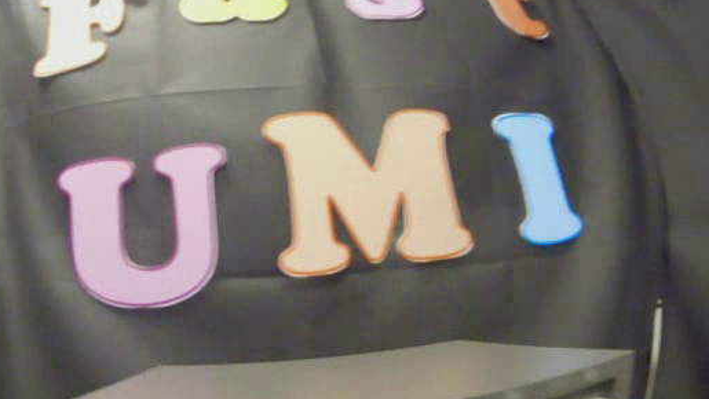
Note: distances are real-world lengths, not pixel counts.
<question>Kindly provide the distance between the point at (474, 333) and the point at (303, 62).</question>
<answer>~0.514 m</answer>
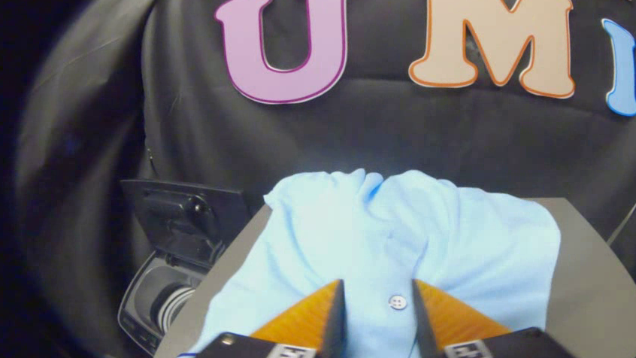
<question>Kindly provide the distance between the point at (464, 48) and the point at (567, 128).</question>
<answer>~0.258 m</answer>
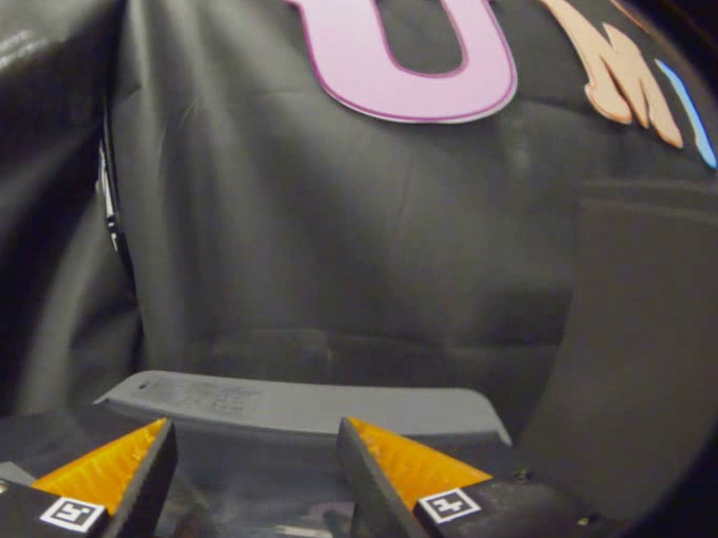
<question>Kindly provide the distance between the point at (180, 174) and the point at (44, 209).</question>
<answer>~0.210 m</answer>
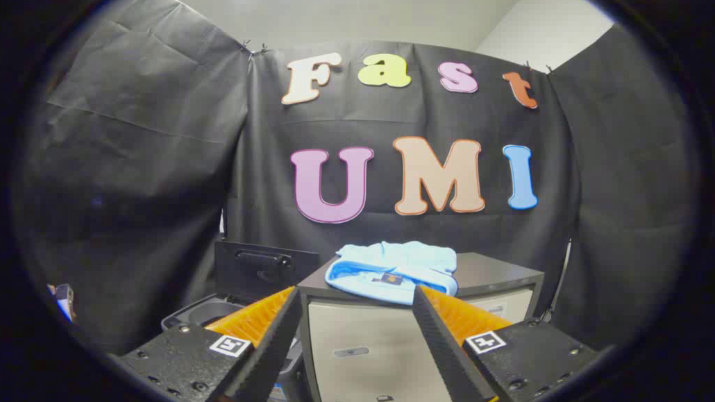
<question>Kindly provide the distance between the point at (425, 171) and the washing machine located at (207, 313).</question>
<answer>~0.849 m</answer>
